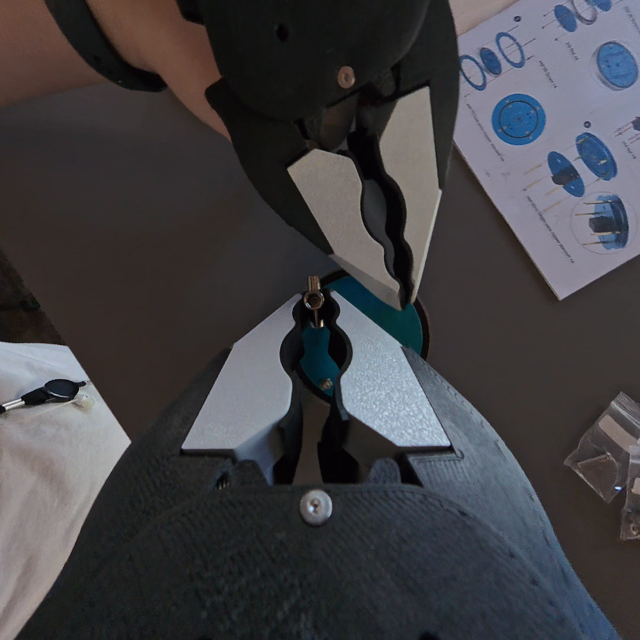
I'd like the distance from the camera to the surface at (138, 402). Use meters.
The depth is 0.201 meters.

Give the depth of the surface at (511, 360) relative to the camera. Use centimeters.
19.3 centimeters, roughly.

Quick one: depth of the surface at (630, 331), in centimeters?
I'd say 19.0 centimeters.

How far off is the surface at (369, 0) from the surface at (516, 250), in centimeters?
Roughly 17.9 centimeters in a straight line.

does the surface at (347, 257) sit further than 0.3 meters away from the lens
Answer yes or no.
no

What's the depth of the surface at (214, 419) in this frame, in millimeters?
I'd estimate 71 millimeters.

